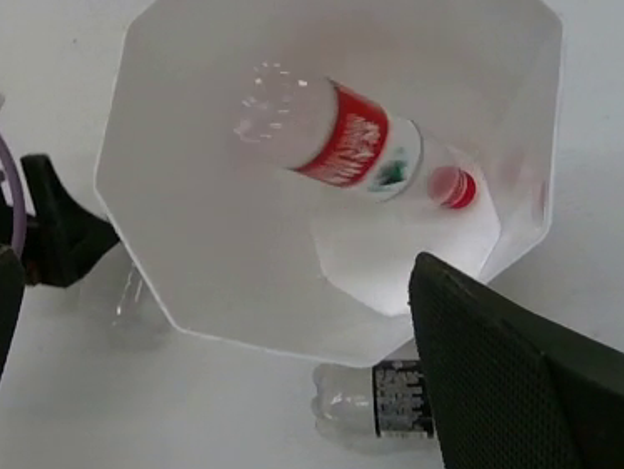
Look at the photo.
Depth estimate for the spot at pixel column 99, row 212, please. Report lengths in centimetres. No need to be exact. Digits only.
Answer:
64
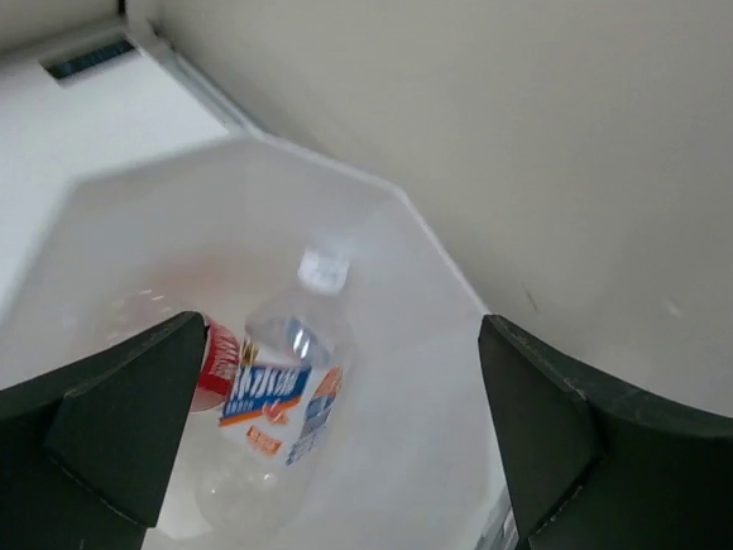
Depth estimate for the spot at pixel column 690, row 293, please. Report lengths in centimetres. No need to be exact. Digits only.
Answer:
48
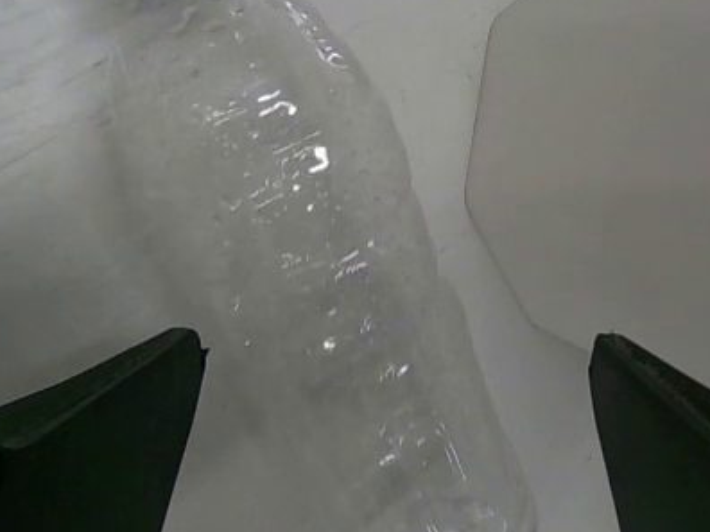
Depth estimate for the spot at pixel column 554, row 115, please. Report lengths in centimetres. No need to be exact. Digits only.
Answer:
21
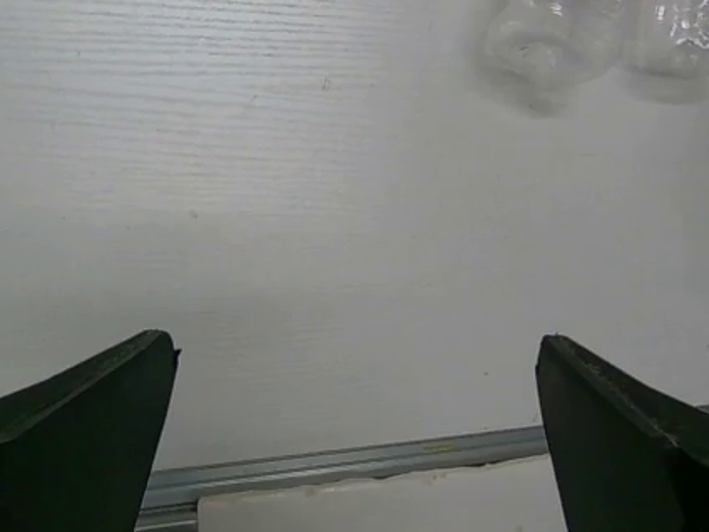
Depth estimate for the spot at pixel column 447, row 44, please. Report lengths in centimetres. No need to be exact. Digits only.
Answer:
37
